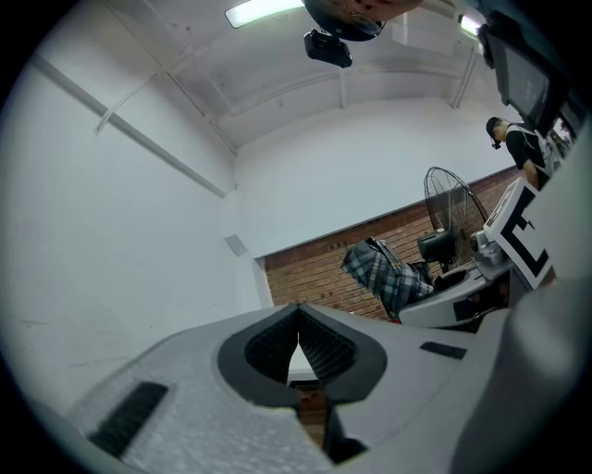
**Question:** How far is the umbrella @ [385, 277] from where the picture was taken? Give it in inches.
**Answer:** 5.5 inches.

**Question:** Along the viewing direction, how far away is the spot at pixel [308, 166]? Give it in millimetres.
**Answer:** 1424 millimetres.

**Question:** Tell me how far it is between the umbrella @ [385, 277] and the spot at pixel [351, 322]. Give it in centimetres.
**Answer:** 9.8 centimetres.

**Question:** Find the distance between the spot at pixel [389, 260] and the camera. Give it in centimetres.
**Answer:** 14.4 centimetres.

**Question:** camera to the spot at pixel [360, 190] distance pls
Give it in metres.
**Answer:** 1.211 metres.

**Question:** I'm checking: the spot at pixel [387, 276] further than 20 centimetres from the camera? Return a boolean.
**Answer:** False

